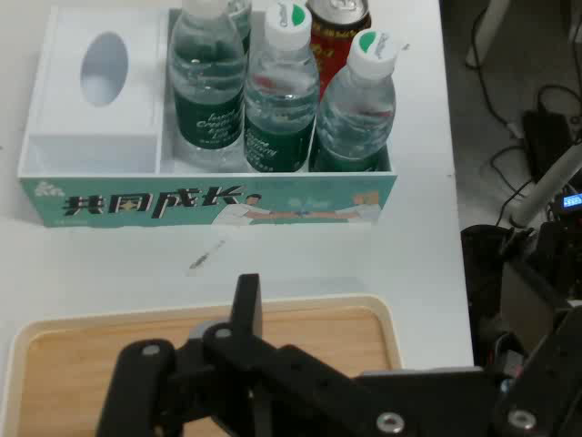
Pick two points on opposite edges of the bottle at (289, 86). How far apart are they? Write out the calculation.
Actual size ≈ 5.5 cm
Endpoints: (245, 86), (318, 86)
Size in pixels = 318 − 245 = 73 px
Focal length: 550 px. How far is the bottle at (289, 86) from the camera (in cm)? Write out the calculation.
Depth = focal length × actual size ÷ size in pixels = 550 × 5.5 ÷ 73 = 41.4 cm
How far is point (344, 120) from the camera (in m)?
0.404
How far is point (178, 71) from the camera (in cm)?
42.4
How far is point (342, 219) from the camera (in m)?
0.510
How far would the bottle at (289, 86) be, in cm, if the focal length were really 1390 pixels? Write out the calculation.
Depth = focal length × actual size ÷ size in pixels = 1390 × 5.5 ÷ 73 = 104.7 cm
